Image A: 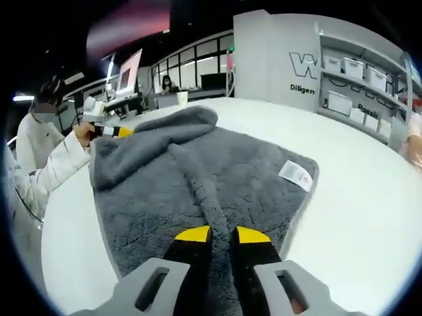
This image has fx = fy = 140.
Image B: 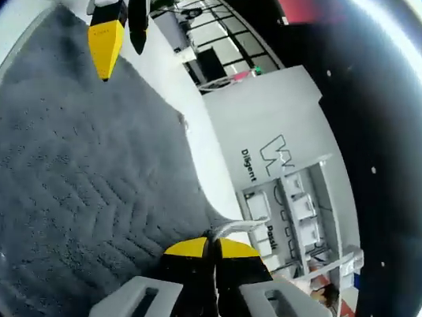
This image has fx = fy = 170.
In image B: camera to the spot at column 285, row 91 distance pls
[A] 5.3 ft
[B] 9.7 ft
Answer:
A
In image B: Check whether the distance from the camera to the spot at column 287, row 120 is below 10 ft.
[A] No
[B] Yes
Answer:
B
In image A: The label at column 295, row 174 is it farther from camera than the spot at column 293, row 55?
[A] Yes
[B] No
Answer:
B
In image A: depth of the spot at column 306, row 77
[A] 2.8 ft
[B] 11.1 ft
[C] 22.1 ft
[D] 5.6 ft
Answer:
D
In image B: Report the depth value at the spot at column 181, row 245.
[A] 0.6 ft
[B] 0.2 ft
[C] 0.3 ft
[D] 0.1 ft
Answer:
C
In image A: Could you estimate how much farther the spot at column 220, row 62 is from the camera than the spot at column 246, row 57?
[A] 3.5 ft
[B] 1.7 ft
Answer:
A
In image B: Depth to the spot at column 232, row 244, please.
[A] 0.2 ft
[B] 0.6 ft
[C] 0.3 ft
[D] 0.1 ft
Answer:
C
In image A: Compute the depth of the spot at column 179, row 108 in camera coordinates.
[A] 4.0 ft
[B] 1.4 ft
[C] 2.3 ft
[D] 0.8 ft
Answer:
C
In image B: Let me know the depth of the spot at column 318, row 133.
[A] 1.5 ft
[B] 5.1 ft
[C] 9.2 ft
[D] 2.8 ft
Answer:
B
